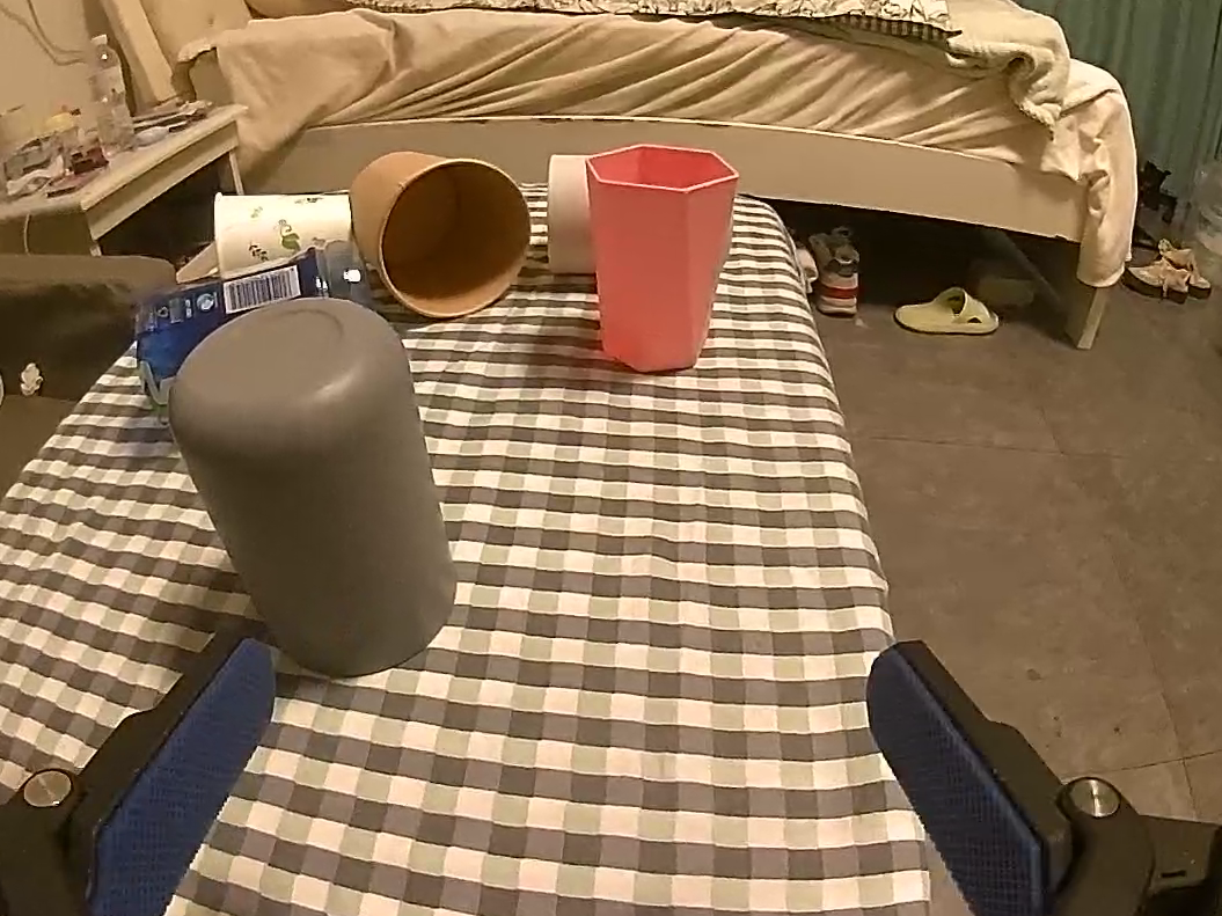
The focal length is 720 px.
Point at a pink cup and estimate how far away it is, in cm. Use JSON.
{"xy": [659, 255], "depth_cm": 30.0}
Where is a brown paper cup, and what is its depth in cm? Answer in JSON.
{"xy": [446, 229], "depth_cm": 43.0}
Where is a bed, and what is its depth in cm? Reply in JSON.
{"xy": [634, 48], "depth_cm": 111.9}
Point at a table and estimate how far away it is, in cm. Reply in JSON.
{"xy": [575, 813], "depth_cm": 17.8}
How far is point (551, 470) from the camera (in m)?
0.288
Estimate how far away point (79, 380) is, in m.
0.697
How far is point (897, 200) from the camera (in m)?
1.178
